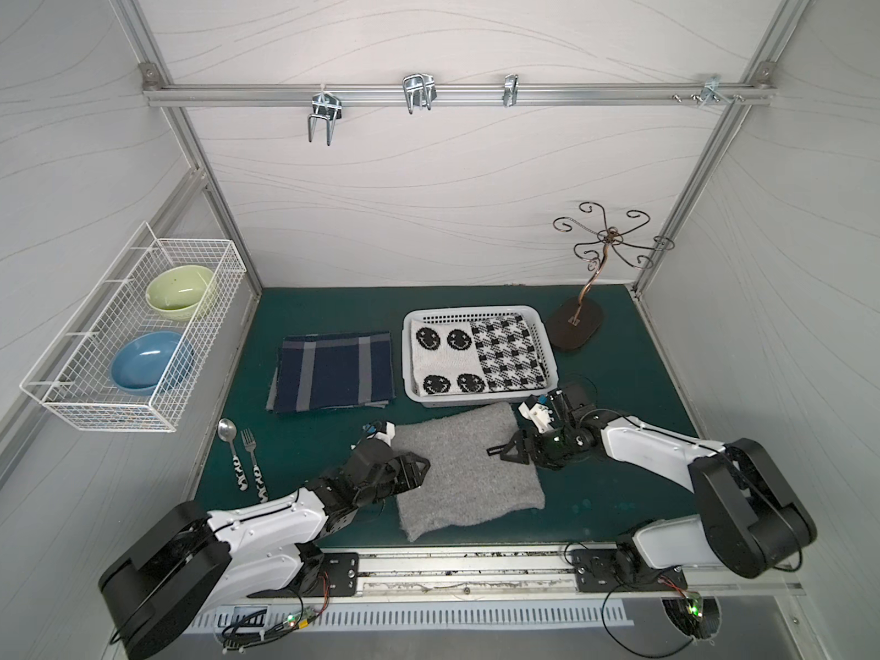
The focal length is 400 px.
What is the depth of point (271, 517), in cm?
53.2
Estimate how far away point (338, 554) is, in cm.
76.6
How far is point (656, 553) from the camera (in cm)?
61.3
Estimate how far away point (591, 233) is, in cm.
91.1
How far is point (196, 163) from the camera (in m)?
0.92
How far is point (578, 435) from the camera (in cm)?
68.1
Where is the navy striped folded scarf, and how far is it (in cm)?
(312, 371), 101.3 cm
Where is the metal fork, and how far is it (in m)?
(248, 441), 0.919 m
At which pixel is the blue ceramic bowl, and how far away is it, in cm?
(146, 363), 66.9 cm
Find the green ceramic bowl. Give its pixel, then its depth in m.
(176, 292), 0.746 m
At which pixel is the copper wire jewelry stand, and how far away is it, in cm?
(574, 323), 112.4 cm
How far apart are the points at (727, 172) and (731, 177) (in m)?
0.02
